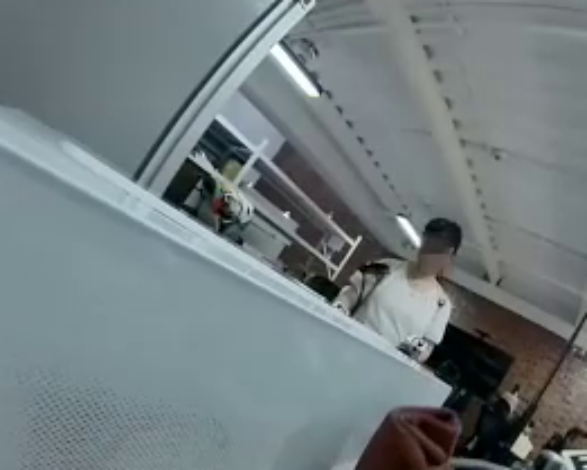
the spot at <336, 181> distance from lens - 4651 millimetres
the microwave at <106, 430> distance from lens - 111 millimetres
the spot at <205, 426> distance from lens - 140 millimetres
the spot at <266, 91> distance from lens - 4019 millimetres
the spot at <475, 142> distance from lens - 2899 millimetres
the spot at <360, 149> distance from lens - 4346 millimetres
